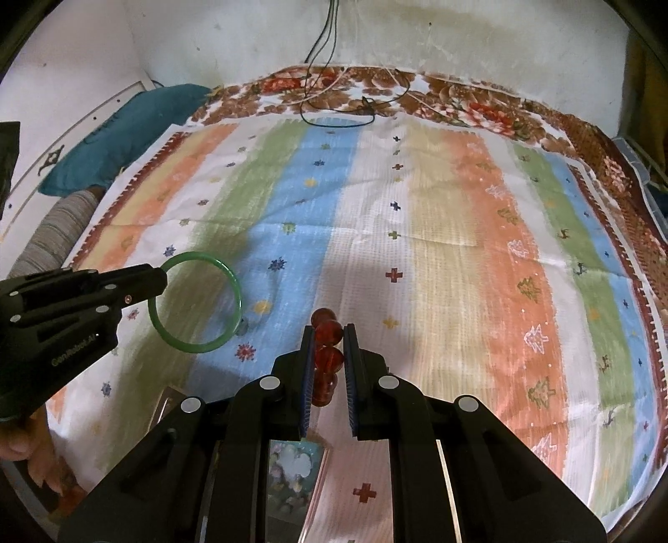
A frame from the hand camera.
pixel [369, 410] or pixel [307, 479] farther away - Pixel [307, 479].
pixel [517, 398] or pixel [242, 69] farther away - Pixel [242, 69].
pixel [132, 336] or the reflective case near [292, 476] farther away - Pixel [132, 336].
